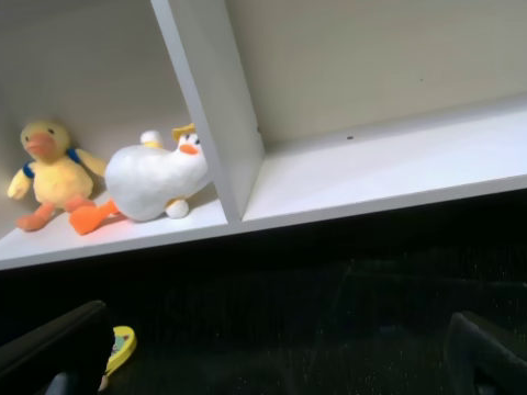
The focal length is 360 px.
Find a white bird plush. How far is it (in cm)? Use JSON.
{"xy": [155, 176], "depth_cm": 34.0}
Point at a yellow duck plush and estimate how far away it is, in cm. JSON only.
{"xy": [55, 171], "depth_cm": 43.1}
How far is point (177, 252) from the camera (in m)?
0.462
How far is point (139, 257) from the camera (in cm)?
47.4
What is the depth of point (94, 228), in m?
0.378
